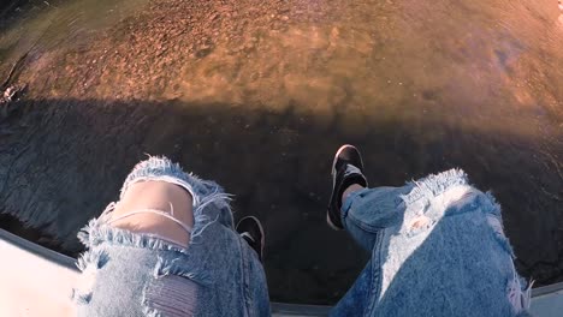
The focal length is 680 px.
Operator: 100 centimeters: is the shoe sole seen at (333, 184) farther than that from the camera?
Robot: Yes.
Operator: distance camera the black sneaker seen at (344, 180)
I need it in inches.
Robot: 80.6 inches.
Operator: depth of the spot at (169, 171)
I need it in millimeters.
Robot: 1474 millimeters.
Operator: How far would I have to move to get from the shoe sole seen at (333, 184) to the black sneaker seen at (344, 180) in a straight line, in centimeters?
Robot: 8.7 centimeters.
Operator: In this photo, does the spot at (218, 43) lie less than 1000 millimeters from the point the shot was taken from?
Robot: No.
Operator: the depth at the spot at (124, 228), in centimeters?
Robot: 135.2 centimeters.
